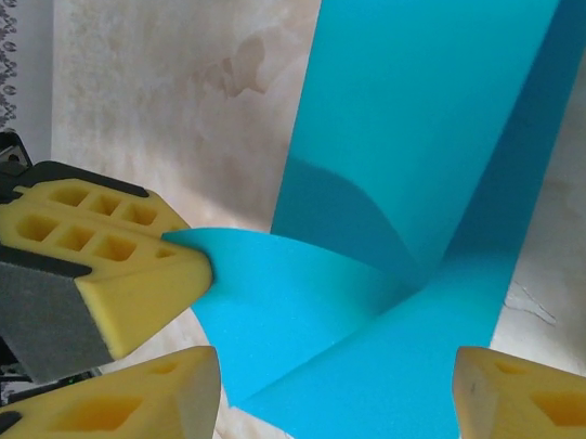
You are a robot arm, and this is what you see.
Query: does the teal paper sheet at pixel [393, 330] fall within 1 inch of gripper tips
Result: no
